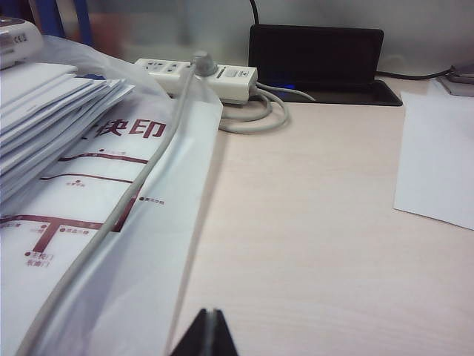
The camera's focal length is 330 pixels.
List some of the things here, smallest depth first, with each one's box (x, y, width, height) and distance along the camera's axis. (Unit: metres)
white electronic device: [0, 16, 43, 53]; 0.373 m
white paper sheet: [394, 82, 80, 147]; 0.376 m
white plastic bag: [27, 36, 142, 63]; 0.480 m
white power strip: [136, 59, 121, 46]; 0.481 m
gray power plug: [191, 50, 27, 26]; 0.490 m
black laptop: [248, 24, 154, 82]; 0.593 m

